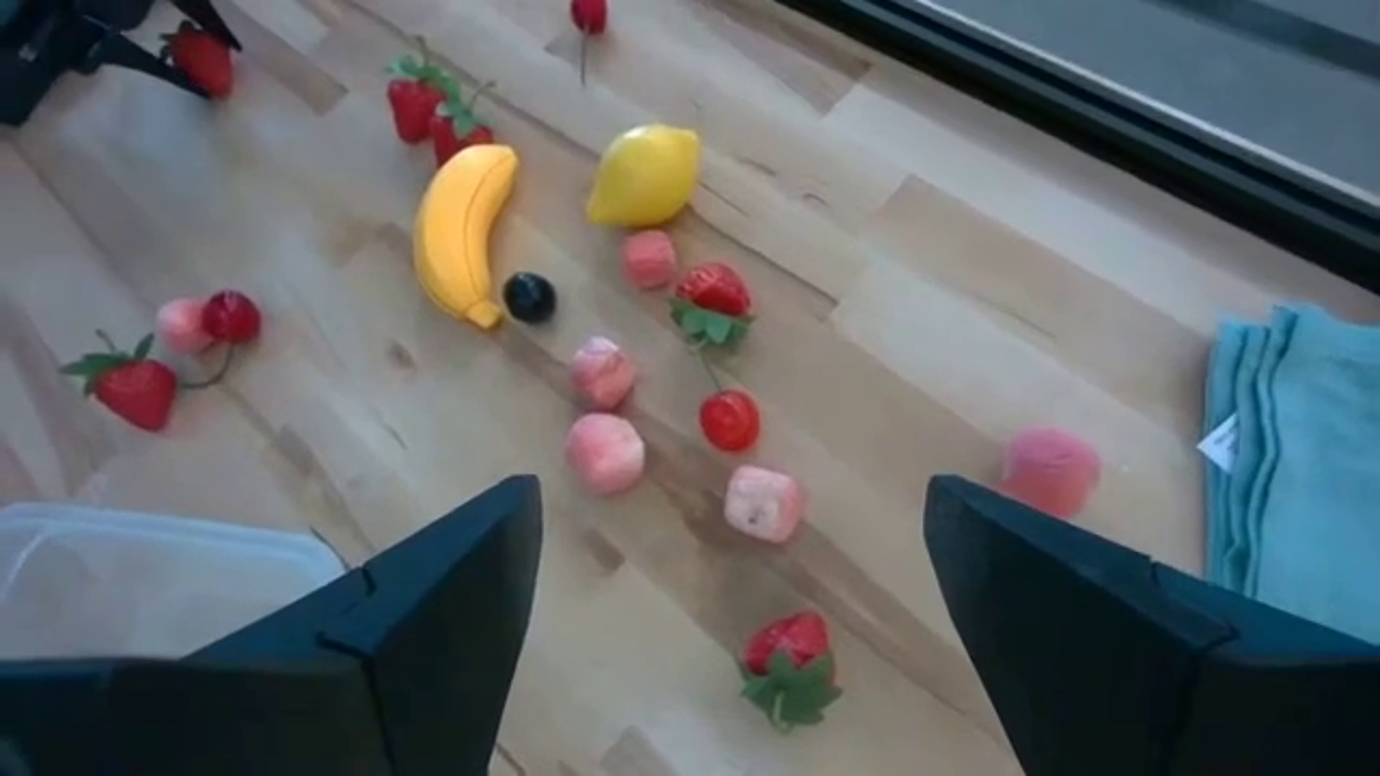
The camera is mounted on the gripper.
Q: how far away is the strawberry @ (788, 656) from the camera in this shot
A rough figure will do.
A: 24 centimetres
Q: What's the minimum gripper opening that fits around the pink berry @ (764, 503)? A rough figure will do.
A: 3 centimetres
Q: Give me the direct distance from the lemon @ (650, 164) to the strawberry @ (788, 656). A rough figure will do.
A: 21 centimetres
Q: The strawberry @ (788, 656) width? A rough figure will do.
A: 3 centimetres
